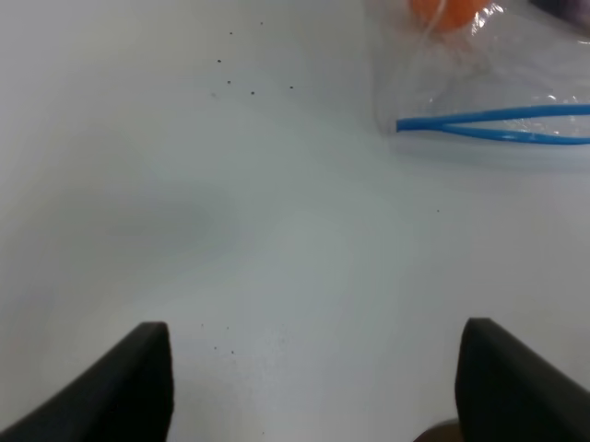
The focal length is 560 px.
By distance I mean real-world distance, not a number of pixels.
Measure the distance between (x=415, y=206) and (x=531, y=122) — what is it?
134mm

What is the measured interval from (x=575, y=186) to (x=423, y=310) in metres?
0.169

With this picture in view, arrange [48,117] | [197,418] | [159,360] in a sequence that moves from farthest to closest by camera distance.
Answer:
[48,117] > [197,418] > [159,360]

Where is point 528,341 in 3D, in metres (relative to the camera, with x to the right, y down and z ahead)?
(0.141, 0.072, 0.348)

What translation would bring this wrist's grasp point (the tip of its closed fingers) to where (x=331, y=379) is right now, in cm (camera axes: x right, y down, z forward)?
(1.5, 6.2, 20.9)

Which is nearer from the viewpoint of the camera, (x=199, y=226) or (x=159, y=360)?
(x=159, y=360)

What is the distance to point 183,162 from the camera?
0.429 metres

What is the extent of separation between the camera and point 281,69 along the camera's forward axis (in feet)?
1.614

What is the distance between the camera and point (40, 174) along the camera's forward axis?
16.40 inches

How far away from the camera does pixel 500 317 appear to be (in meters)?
0.358

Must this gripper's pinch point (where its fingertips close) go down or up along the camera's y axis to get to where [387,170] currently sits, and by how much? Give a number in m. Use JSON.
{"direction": "up", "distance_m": 0.072}

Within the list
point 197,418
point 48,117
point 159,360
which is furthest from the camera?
point 48,117

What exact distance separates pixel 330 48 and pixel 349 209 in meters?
0.179

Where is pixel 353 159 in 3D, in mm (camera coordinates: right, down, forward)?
(42, -51, 438)

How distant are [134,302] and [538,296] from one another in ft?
0.860

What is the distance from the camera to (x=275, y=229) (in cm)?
39.7

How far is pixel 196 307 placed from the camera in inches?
14.08

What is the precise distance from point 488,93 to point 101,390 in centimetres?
45.0

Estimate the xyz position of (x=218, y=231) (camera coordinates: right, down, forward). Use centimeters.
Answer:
(-5.7, 0.5, 39.4)

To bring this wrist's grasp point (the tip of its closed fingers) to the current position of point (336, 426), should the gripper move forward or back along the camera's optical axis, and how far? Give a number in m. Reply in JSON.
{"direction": "forward", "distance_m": 0.193}

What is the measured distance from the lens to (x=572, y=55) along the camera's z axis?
50.7 cm

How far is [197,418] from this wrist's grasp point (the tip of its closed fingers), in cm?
21.8

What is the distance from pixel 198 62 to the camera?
49.4 cm

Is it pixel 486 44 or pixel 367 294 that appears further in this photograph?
pixel 486 44

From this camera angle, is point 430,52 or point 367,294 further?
point 430,52

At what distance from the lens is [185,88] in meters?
0.474

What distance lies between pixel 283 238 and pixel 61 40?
11.43 inches
